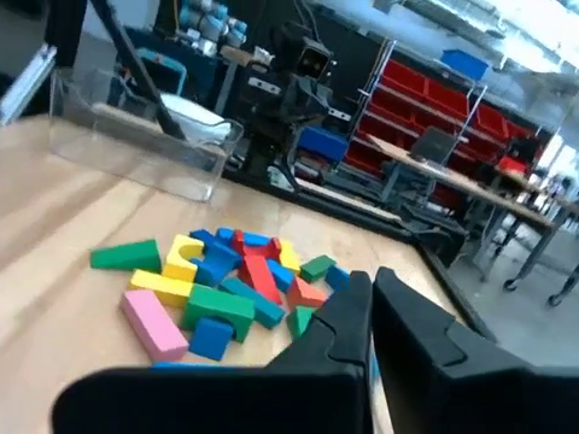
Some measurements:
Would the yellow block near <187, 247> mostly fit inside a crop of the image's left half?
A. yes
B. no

A

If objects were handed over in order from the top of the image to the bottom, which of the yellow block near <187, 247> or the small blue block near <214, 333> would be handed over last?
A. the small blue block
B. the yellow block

A

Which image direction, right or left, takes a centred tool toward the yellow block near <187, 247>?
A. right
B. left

B

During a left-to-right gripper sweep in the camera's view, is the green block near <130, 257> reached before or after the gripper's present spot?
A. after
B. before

B

